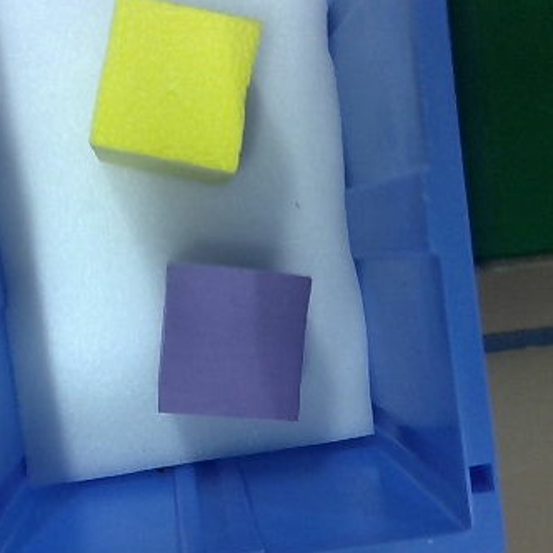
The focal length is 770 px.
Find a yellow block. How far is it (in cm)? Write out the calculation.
Pixel: (175, 80)
Edges: (161, 160), (192, 7)
Size in the image = sqrt((192 - 161)^2 + (160 - 7)^2) = 156 px
Actual size: about 6.1 cm
Depth = focal length * actual size / size in the image = 770 * 6.1 / 156 = 30.1 cm
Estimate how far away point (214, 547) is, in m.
0.282
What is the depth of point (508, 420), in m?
0.416
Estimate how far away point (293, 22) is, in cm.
36.4
